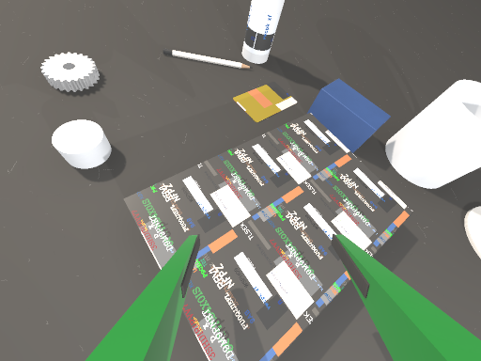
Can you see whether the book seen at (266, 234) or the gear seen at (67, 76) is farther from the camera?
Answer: the gear
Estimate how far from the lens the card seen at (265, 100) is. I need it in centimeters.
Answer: 31.9 centimeters
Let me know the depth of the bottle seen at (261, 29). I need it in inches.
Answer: 12.6 inches
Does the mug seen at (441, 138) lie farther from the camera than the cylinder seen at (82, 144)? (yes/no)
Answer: yes
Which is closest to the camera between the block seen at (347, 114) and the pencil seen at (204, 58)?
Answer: the block
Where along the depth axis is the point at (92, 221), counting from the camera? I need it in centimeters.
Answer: 19.6 centimeters
